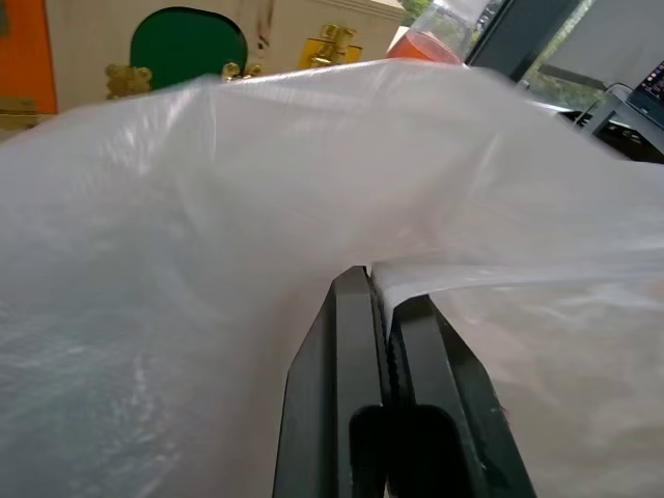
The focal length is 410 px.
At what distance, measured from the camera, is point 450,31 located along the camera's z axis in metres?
0.457

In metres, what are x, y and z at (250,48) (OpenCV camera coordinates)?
(-0.059, -0.147, 0.295)

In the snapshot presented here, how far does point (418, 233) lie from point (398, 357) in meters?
0.056

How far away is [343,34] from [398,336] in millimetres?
302

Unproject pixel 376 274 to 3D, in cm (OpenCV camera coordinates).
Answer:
(0.9, 0.5, 8.9)

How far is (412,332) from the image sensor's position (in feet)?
0.232

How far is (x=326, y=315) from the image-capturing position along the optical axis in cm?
7.8

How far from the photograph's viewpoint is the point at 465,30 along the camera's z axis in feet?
1.478

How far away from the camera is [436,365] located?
2.57 inches

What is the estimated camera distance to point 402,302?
7.8cm

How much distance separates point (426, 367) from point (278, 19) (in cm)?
28.9

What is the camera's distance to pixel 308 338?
0.249ft

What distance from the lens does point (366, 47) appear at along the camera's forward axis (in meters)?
0.329

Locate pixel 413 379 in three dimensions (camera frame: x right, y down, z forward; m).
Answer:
(0.013, 0.020, 0.063)

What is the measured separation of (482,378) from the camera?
0.064 m
